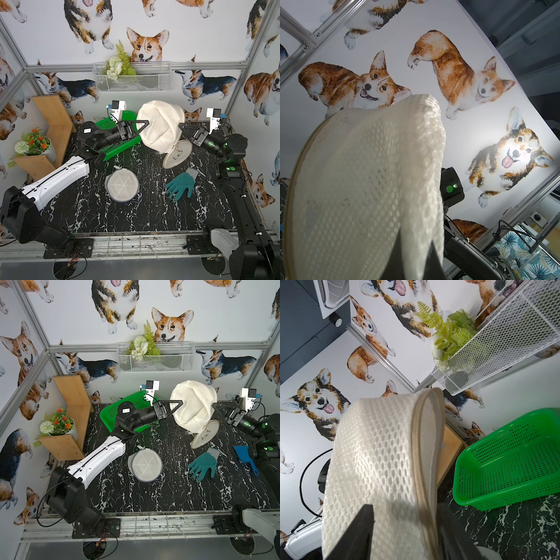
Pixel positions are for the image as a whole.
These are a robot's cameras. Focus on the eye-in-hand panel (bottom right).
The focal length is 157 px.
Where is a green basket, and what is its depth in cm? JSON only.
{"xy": [515, 459], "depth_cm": 58.6}
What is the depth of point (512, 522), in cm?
45.9
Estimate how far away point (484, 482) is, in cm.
63.1
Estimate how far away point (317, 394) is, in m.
0.819
